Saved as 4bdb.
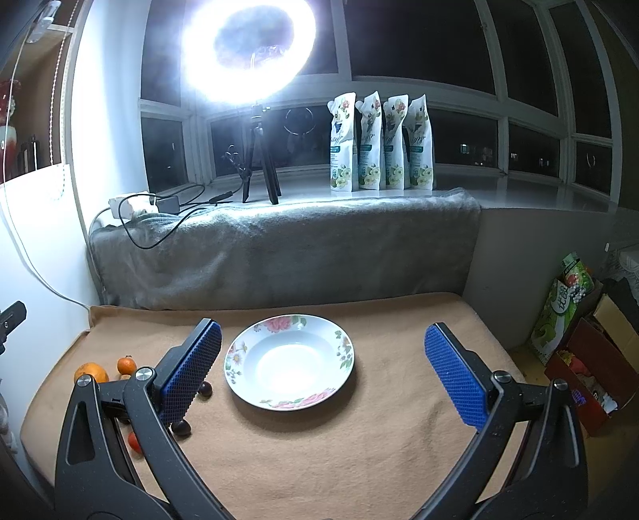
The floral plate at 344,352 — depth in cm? ~32.1 centimeters
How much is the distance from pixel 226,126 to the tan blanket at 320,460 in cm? ~126.3 centimeters
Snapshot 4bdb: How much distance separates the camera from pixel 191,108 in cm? ~89.7 centimeters
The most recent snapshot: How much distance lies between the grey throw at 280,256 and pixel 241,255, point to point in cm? ~6.3 centimeters
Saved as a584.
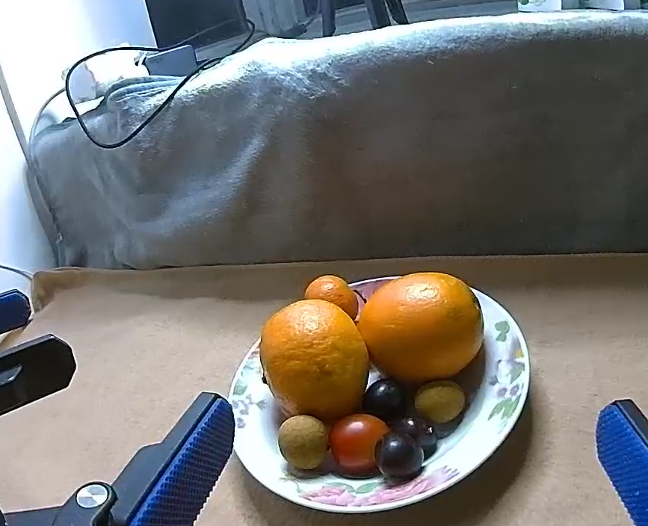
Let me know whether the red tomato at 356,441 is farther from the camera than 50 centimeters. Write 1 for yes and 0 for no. 0
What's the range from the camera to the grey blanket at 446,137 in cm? ~29.7 centimeters
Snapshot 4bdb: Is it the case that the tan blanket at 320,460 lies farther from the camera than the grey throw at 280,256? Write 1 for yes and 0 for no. 0
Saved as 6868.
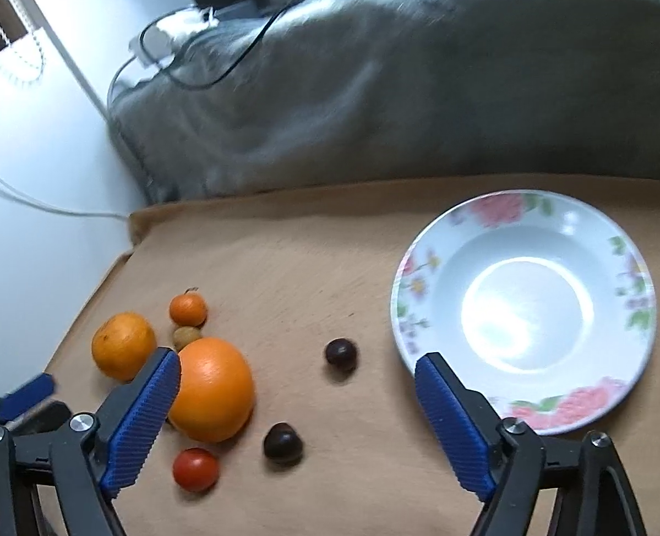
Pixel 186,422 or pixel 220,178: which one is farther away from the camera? pixel 220,178
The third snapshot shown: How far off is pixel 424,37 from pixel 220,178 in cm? ~29.1 centimeters
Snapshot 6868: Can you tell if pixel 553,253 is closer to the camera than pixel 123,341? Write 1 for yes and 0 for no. 1
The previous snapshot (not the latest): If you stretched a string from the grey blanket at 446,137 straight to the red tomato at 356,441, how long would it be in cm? ~20.3 centimeters
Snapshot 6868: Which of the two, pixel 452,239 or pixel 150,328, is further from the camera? pixel 150,328
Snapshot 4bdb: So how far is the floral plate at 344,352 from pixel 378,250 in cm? ~17.5 centimeters
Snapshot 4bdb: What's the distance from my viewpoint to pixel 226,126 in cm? ~102.3 centimeters
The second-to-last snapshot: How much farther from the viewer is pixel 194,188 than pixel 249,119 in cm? ~5.5 centimeters
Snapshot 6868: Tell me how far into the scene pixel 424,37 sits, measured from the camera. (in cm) ~19.7 centimeters
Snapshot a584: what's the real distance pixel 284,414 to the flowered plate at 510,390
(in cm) ~12.6 centimeters
